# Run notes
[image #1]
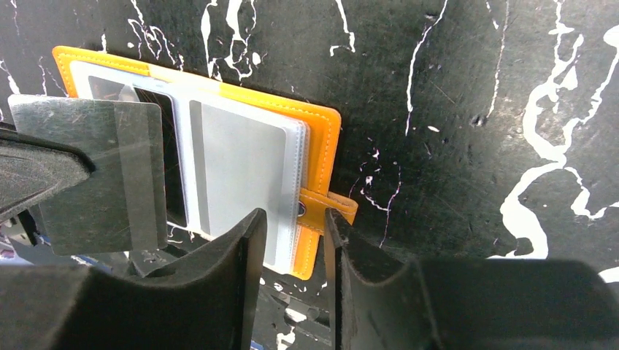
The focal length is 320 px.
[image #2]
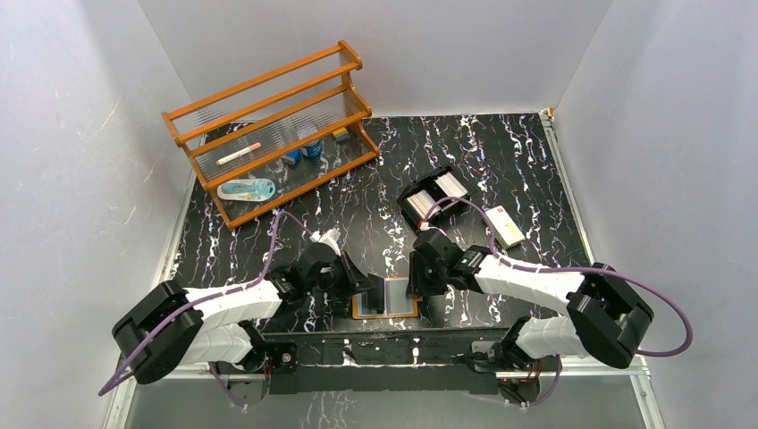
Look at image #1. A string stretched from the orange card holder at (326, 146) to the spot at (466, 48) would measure 6.3 cm.
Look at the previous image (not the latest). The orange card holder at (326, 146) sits 13.7 cm from the camera.
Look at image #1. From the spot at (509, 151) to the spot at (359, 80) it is 6.2 cm.
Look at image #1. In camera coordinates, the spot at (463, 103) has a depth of 11.5 cm.
